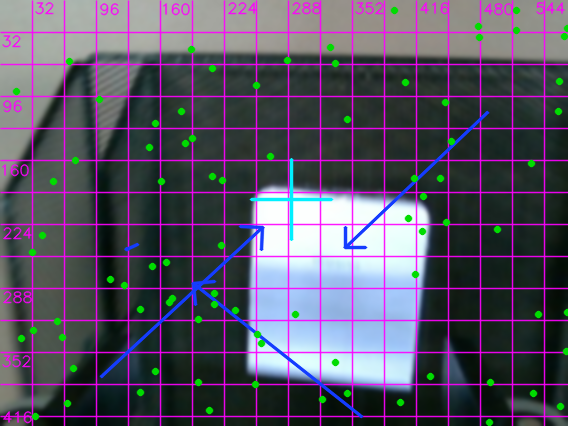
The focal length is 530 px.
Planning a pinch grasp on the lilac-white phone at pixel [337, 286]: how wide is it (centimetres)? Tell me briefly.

roughly 7.6 cm

